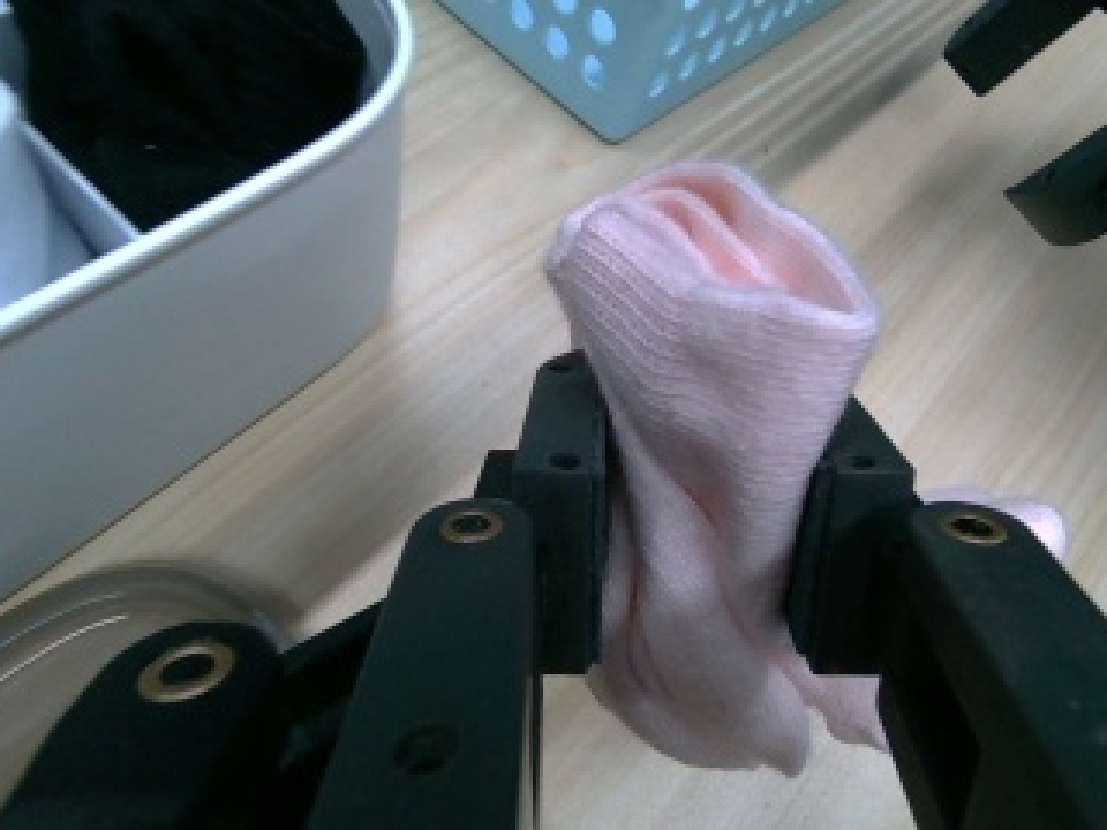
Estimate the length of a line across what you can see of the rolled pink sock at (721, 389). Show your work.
Real span ≈ 7.5 cm
Edge pixels: (697, 165), (762, 767)
Span in pixels = sqrt((762 - 697)^2 + (767 - 165)^2) = 605 px
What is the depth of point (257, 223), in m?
0.118
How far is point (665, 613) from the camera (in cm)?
8.9
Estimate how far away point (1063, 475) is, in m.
0.228
